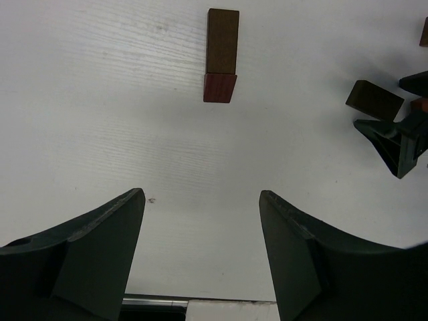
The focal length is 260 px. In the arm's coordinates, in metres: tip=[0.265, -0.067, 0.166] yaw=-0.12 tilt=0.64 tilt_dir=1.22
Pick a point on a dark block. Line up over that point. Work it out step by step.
Dark block: at (374, 101)
Spot straight below the gripper: (184, 145)
Offset right in the image ≈ 0.216 m
Offset up in the image ≈ 0.049 m
Image right, in the arm's axes = (cos(yaw), sin(yaw)) = (cos(-0.12), sin(-0.12)) = (0.993, -0.120)
Image up, in the arm's axes = (-sin(yaw), cos(yaw)) = (0.120, 0.993)
Move = offset right * image right + offset up * image up = 0.216 * (0.993, -0.120) + 0.049 * (0.120, 0.993) = (0.220, 0.023) m
New position = tip + move = (0.265, -0.067) + (0.220, 0.023) = (0.485, -0.044) m
Length of the move = sqrt(0.220^2 + 0.023^2) = 0.221 m
Lined up to begin with (within 0.02 m)? 0.221 >= 0.02, so no
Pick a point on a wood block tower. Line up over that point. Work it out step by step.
Wood block tower: at (221, 57)
Spot straight below the gripper: (184, 145)
Offset right in the image ≈ 0.035 m
Offset up in the image ≈ 0.090 m
Image right, in the arm's axes = (cos(yaw), sin(yaw)) = (cos(-0.12), sin(-0.12)) = (0.993, -0.120)
Image up, in the arm's axes = (-sin(yaw), cos(yaw)) = (0.120, 0.993)
Move = offset right * image right + offset up * image up = 0.035 * (0.993, -0.120) + 0.090 * (0.120, 0.993) = (0.046, 0.085) m
New position = tip + move = (0.265, -0.067) + (0.046, 0.085) = (0.311, 0.018) m
Length of the move = sqrt(0.046^2 + 0.085^2) = 0.097 m
Lined up to begin with (within 0.02 m)? 0.097 >= 0.02, so no
